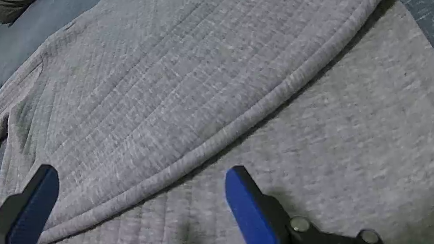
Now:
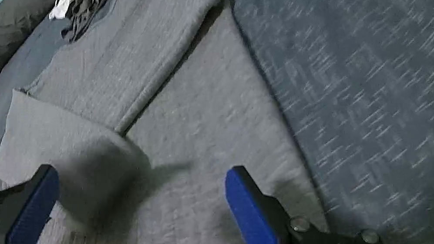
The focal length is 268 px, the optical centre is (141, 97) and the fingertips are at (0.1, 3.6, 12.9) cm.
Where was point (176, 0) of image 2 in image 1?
out of view
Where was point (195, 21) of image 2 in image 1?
[371, 1]
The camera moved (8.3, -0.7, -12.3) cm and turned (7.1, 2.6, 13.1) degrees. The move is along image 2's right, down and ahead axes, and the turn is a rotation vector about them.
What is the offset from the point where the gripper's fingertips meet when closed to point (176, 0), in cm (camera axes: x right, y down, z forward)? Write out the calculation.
In image 1: out of view, so can't triangulate
Depth ≈ 32.7 cm
Right of the camera ≈ 4.5 cm
Down from the camera ≈ -12.6 cm
From the fingertips = (right, down, depth) - fingertips = (4.5, -12.6, 32.7) - (0.1, 3.6, 12.9) = (4.4, -16.2, 19.8) cm
Would closing now pinch that exact spot? no
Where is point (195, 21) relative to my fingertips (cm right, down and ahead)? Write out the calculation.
In image 1: (371, 1)
Lens distortion: too large to triangulate
Depth ≈ 26.9 cm
Right of the camera ≈ 5.6 cm
Down from the camera ≈ -8.1 cm
From the fingertips = (right, down, depth) - fingertips = (5.6, -8.1, 26.9) - (0.1, 3.6, 12.9) = (5.5, -11.7, 14.0) cm
Would closing now pinch that exact spot? no
